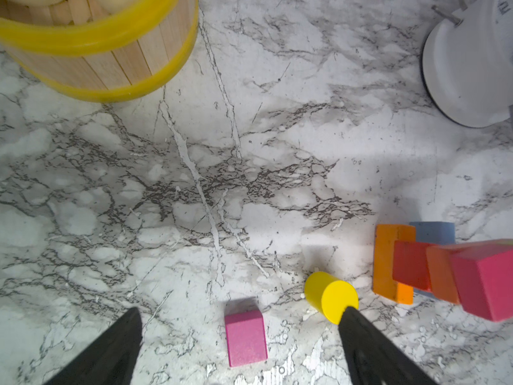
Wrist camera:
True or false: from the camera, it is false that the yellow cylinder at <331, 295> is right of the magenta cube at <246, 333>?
false
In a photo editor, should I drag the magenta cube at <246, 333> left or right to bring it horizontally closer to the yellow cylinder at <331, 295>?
right
